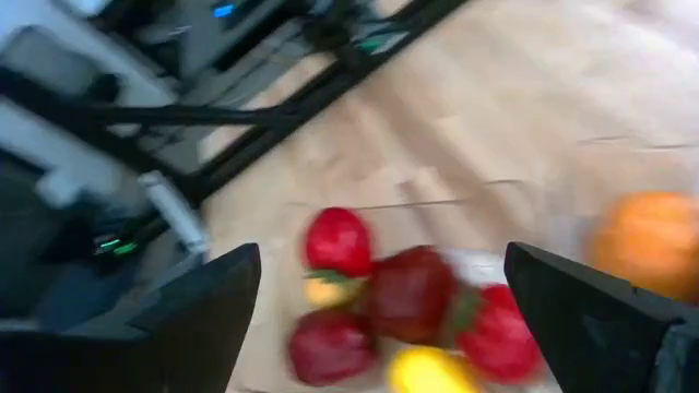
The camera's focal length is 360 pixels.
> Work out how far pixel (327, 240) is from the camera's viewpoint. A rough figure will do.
Roughly 30 cm from the viewpoint.
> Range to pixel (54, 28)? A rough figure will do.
Estimated at 247 cm.
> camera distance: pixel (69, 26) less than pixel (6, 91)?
no
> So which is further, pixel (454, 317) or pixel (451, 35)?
My answer is pixel (451, 35).
